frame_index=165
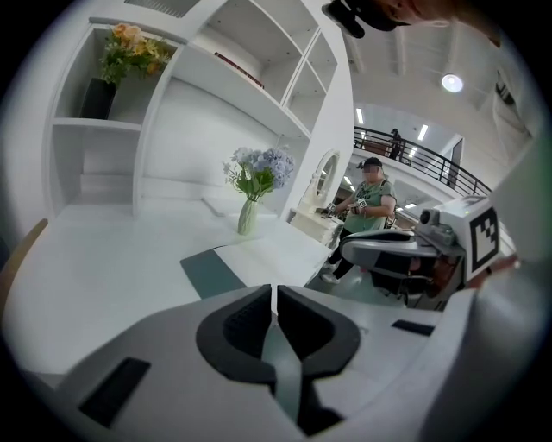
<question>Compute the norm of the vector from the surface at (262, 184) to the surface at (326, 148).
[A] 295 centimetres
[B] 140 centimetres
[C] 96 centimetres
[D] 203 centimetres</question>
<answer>[B] 140 centimetres</answer>
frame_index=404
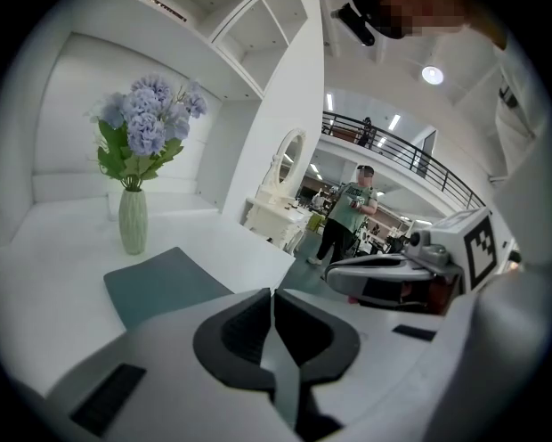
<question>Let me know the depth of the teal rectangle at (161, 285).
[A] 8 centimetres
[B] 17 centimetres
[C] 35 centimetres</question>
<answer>[B] 17 centimetres</answer>
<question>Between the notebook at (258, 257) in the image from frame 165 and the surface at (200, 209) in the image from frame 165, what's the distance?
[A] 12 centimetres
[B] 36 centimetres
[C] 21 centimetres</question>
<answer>[B] 36 centimetres</answer>
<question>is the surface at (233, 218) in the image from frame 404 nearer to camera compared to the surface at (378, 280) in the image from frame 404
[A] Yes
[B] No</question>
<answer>[B] No</answer>
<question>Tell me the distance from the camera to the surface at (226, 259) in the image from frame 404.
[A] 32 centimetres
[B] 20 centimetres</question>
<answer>[A] 32 centimetres</answer>
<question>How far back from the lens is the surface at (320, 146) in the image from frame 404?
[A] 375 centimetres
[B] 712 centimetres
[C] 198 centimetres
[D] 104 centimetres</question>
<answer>[A] 375 centimetres</answer>
